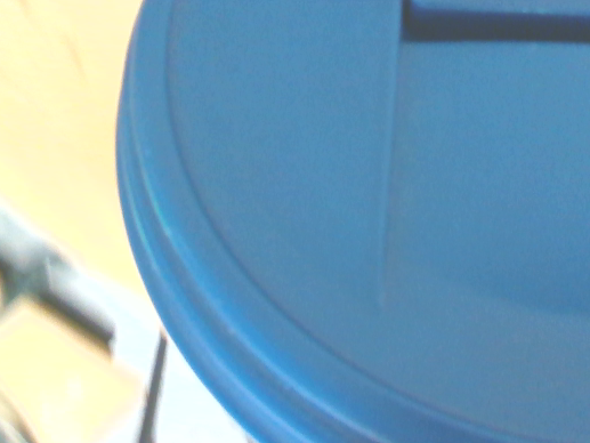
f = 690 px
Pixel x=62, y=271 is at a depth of 40.7 centimetres.
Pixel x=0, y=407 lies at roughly 44.0 centimetres from the camera.
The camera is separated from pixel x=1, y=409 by 44.1 centimetres.
